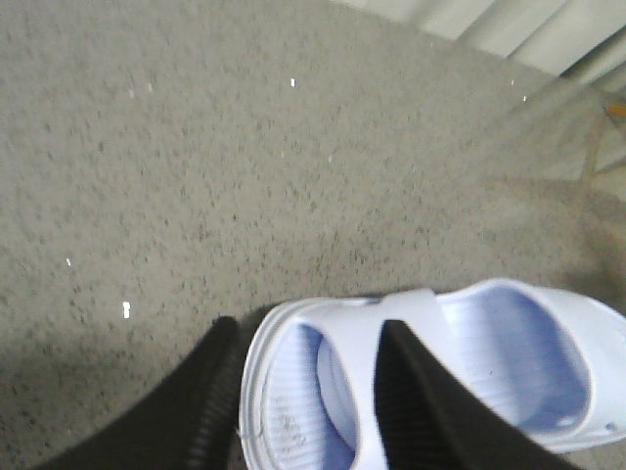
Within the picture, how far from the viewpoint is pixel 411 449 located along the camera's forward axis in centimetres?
8.6

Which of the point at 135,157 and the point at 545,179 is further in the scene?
the point at 545,179

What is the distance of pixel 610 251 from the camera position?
1.980 ft

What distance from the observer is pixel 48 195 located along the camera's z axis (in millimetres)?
238

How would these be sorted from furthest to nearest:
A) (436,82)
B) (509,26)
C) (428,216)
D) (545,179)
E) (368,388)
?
1. (509,26)
2. (545,179)
3. (436,82)
4. (428,216)
5. (368,388)

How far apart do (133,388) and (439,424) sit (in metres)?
0.185

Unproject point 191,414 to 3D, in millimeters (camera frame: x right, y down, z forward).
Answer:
(-18, 30, 72)

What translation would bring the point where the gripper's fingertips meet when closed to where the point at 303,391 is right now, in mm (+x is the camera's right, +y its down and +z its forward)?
(-4, 52, 119)

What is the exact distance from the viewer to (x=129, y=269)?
24.4 centimetres

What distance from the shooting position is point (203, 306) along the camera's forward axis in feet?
0.848

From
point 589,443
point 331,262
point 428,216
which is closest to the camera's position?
point 589,443

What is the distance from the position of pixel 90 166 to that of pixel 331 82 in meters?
0.231

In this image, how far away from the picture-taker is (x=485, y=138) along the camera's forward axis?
0.550m

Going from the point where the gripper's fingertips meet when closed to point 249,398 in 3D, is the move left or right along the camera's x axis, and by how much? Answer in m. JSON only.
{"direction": "left", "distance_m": 0.027}

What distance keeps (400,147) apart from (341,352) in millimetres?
252

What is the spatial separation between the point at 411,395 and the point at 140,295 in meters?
0.187

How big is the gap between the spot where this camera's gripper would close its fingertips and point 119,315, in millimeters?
148

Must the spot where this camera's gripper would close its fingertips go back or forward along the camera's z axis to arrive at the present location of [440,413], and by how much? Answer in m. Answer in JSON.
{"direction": "back", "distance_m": 0.041}

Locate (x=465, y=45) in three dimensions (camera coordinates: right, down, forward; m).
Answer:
(0.198, -0.222, 0.636)

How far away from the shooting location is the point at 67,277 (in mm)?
226

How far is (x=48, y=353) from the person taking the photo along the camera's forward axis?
0.679 ft

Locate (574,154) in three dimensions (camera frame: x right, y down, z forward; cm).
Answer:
(36.8, -8.7, 68.6)

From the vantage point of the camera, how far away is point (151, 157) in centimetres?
28.2

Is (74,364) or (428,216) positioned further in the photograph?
(428,216)

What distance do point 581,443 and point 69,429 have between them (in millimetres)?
251

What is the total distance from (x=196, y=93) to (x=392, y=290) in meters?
0.194

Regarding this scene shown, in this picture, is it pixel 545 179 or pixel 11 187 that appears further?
pixel 545 179
